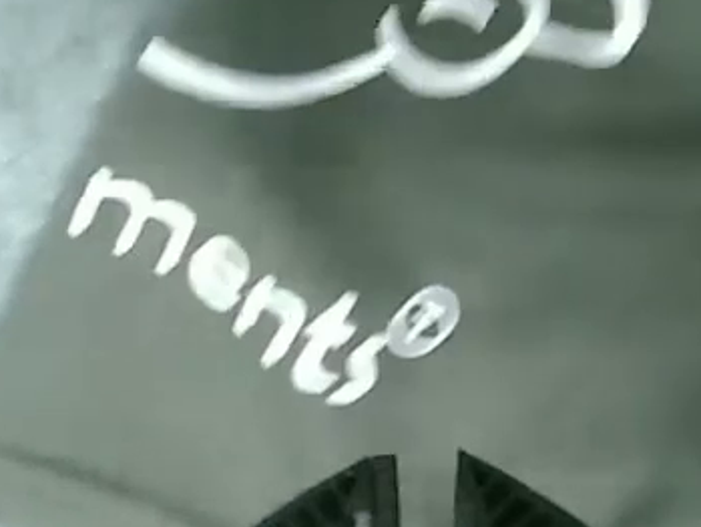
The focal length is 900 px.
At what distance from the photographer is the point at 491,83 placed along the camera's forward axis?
0.169 meters

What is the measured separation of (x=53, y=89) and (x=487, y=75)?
81mm

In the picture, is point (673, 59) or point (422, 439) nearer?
point (673, 59)

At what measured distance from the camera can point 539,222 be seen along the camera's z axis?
0.581ft

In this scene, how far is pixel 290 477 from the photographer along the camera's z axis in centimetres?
20.1

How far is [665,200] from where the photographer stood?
0.173 m

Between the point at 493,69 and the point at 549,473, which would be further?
the point at 549,473

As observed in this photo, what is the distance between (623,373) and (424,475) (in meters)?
0.049

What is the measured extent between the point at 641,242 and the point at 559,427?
44mm

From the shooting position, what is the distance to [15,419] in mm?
204

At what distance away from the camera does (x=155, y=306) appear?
7.54 inches

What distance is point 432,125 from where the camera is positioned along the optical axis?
173 millimetres

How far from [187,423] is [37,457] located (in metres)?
0.035

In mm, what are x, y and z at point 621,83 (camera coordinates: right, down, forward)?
(50, -34, 167)

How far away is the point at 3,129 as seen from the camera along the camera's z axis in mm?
184

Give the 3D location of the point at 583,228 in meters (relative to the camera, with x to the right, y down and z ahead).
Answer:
(0.046, -0.007, 0.177)

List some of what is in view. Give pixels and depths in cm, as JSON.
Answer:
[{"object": "white letters", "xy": [244, 298], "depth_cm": 18.8}]
